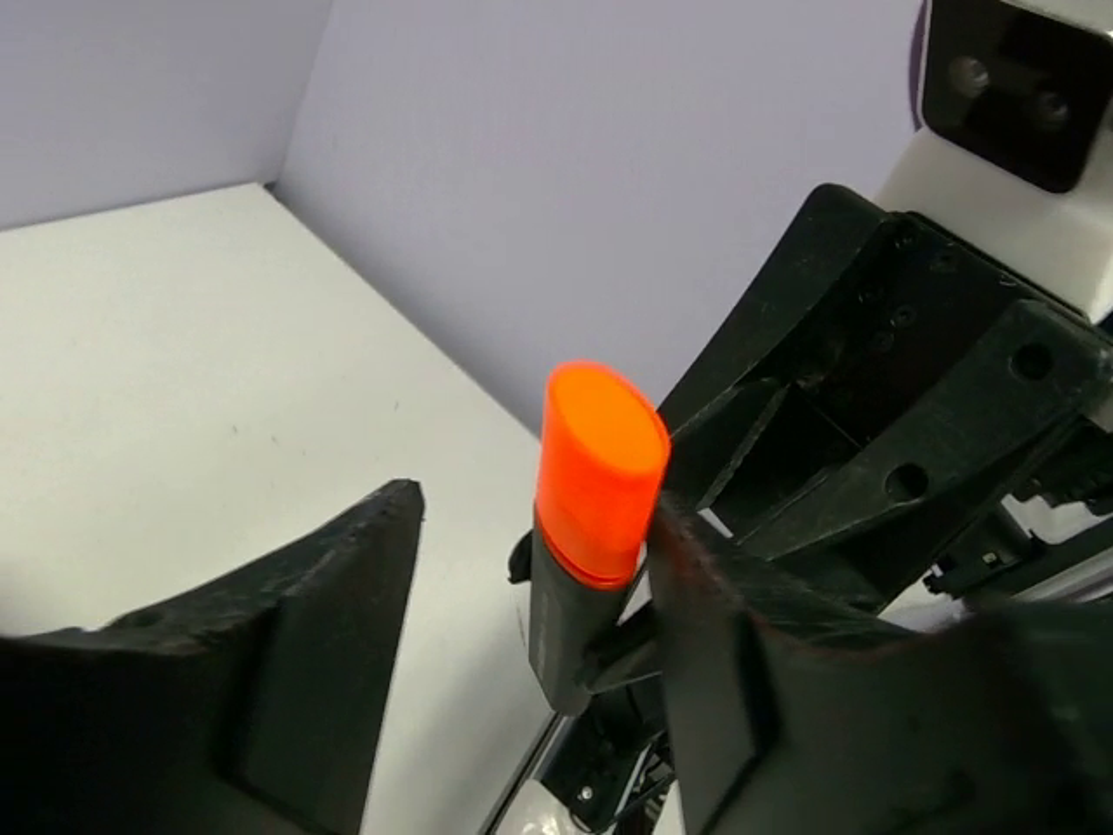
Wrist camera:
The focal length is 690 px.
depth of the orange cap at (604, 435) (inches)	4.3
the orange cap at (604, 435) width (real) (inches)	0.8
